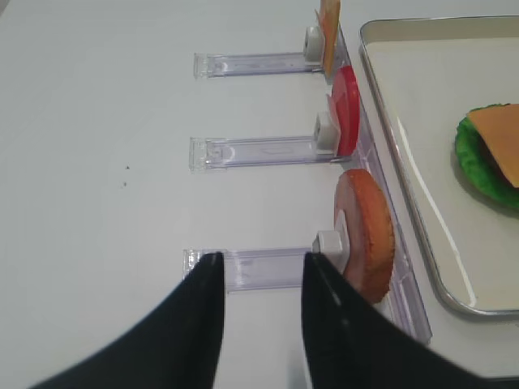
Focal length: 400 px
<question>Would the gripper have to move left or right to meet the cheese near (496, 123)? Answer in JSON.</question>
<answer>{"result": "right"}</answer>
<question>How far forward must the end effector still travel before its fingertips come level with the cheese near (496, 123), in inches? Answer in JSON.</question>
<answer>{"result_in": 9.9}</answer>
